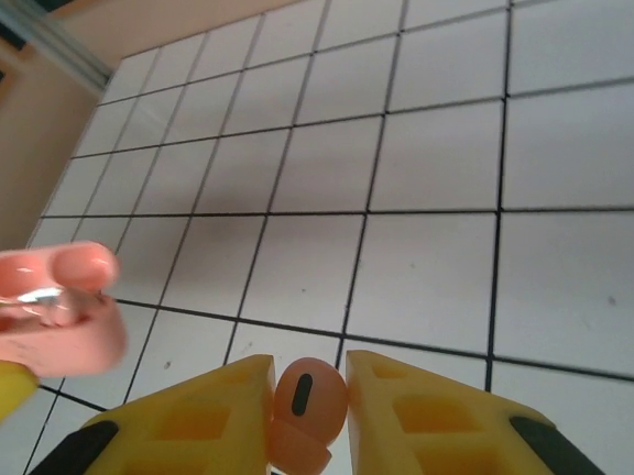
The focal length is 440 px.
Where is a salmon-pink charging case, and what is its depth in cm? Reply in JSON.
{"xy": [87, 345], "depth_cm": 16.7}
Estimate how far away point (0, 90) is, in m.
0.65
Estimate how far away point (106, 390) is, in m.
0.41
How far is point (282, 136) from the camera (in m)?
0.45
